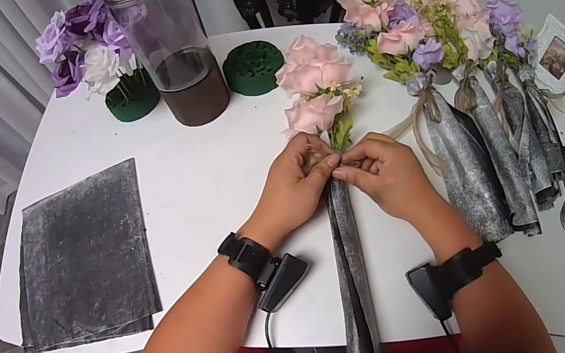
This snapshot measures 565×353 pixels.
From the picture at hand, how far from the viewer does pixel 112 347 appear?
0.365m

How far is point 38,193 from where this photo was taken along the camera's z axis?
493 millimetres

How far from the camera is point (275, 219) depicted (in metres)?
0.357

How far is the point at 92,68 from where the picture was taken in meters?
0.396

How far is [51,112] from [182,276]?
49.8cm

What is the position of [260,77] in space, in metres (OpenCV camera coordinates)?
(-0.033, -0.153, 0.496)

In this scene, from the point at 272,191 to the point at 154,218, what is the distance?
191 mm

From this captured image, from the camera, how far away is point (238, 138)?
0.489 m

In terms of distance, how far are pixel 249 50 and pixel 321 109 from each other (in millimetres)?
200

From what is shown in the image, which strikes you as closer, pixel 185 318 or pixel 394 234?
pixel 185 318

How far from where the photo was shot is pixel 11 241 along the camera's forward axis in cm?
46.0

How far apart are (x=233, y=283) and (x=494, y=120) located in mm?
425

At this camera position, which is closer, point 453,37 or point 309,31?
point 453,37

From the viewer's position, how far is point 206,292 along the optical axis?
326 mm

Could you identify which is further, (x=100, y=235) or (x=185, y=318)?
(x=100, y=235)

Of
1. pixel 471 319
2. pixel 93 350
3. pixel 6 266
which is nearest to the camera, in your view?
pixel 471 319

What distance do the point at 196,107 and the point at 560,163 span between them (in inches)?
22.10

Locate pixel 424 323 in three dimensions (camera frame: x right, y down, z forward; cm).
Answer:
(17.3, 17.2, 34.5)

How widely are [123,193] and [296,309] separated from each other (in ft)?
1.009

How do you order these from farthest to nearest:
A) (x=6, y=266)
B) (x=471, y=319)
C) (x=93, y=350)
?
1. (x=6, y=266)
2. (x=93, y=350)
3. (x=471, y=319)

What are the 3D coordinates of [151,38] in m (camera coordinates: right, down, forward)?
(-0.198, -0.217, 0.454)

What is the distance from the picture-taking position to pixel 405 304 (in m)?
0.359

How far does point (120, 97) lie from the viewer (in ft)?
1.672
